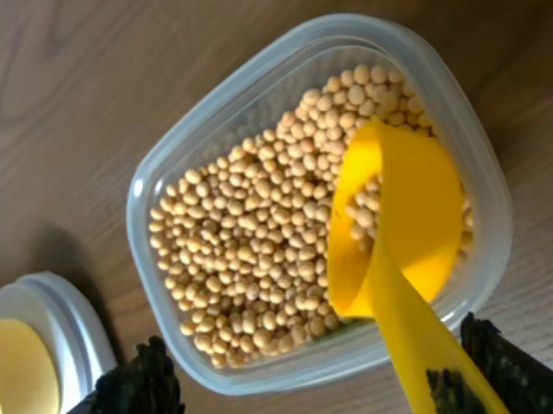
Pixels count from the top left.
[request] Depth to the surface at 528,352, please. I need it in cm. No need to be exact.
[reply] 19 centimeters
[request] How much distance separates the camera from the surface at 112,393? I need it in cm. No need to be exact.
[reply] 8 centimeters
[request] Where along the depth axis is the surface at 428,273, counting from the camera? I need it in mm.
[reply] 136 millimeters
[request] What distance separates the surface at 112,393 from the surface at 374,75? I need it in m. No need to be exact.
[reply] 0.14 meters
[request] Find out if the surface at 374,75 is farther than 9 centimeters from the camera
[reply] yes
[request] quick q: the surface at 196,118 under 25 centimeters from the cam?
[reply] yes
